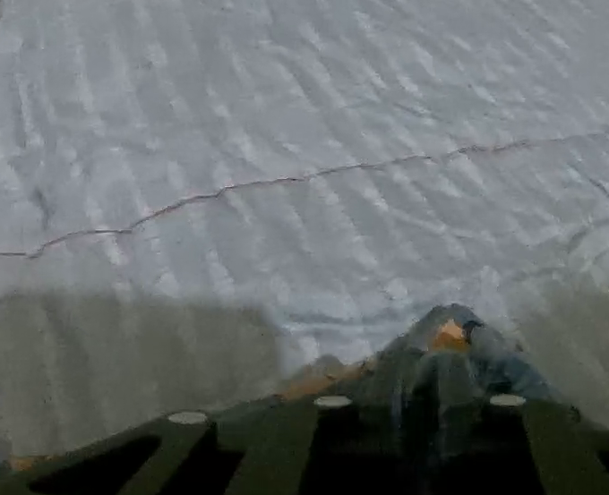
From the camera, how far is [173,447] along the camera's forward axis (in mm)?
89

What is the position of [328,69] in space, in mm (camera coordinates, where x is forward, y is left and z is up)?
(316, -10, 86)

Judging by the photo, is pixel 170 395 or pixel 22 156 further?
pixel 22 156

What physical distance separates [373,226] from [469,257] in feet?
0.13

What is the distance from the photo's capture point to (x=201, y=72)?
0.982 feet

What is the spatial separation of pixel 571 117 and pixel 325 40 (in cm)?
13.8

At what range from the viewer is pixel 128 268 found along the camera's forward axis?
22.9 centimetres

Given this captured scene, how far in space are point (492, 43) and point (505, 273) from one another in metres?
0.18

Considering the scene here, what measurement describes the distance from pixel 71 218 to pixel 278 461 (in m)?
0.18

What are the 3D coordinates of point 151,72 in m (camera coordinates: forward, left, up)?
(0.295, 0.072, 0.079)

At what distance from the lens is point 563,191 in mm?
289

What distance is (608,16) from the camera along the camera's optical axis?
1.376 ft

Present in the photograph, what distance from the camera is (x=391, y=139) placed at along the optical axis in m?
0.29

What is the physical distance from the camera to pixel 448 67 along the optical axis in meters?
0.34

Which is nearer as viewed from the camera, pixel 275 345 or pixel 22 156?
pixel 275 345

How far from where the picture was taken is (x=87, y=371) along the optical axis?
200 millimetres

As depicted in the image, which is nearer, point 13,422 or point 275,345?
point 13,422

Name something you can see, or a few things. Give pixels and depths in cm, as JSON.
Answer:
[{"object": "pale blue bedspread", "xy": [329, 93], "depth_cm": 30.4}]
